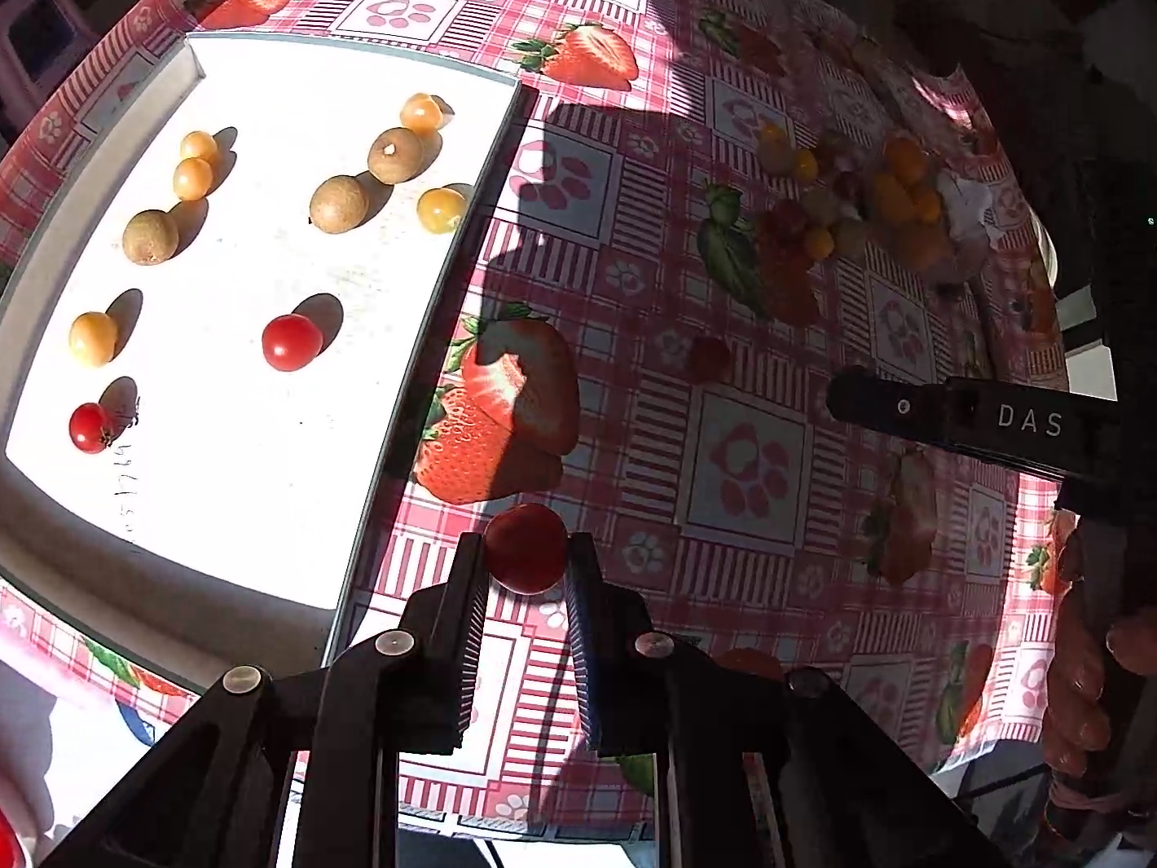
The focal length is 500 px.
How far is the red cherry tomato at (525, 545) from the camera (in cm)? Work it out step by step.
Physical size ≈ 2.2 cm
Edges: (525, 504), (525, 594)
Size in pixels = 594 − 504 = 90 px
Depth = focal length × physical size ÷ size in pixels = 500 × 2.2 ÷ 90 = 12.2 cm
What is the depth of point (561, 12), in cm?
27.4
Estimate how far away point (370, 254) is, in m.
0.204
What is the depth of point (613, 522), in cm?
20.4
